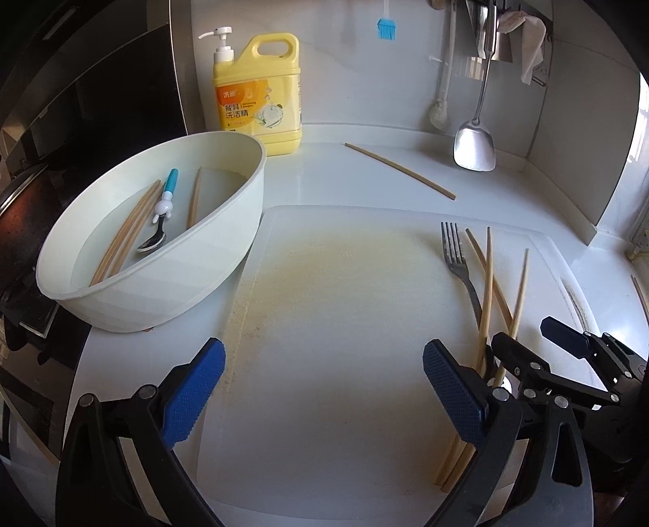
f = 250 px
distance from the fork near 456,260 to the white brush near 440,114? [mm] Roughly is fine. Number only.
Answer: 350
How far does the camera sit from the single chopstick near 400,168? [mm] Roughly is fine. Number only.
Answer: 362
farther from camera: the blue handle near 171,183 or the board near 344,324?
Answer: blue handle
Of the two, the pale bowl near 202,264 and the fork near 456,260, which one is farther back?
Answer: fork
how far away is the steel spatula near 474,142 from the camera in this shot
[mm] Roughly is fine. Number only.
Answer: 346
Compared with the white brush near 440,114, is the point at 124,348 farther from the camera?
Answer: no
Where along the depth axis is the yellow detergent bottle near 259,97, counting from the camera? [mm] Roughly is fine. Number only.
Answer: 304
